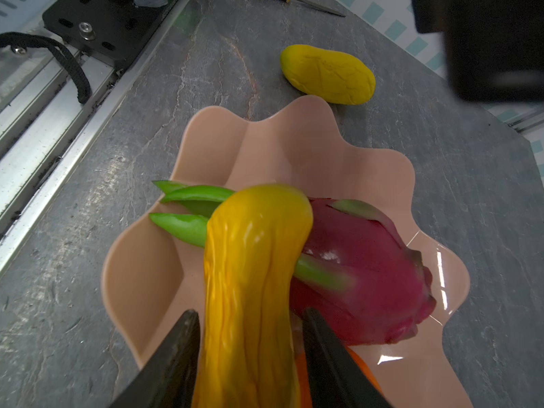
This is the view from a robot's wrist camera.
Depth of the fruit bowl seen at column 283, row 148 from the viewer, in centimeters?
19.6 centimeters

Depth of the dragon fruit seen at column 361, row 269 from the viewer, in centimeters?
13.0 centimeters

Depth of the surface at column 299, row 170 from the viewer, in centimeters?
21.5 centimeters

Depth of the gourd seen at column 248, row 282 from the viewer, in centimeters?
8.3 centimeters

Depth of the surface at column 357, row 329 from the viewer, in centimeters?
14.0 centimeters

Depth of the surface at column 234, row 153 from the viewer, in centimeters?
17.0 centimeters

